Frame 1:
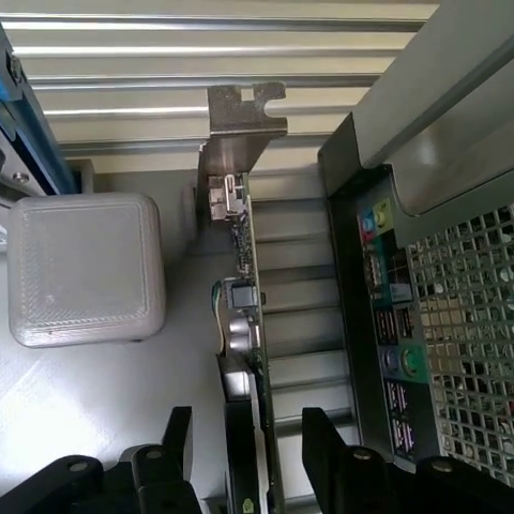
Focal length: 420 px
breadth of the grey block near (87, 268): 2.8 cm.
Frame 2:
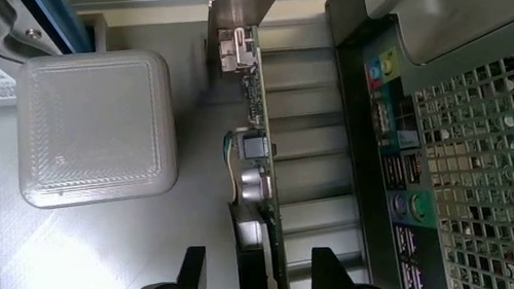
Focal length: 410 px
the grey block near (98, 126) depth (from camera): 7.3 cm.
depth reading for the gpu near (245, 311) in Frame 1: 14.1 cm.
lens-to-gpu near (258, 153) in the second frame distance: 13.7 cm.
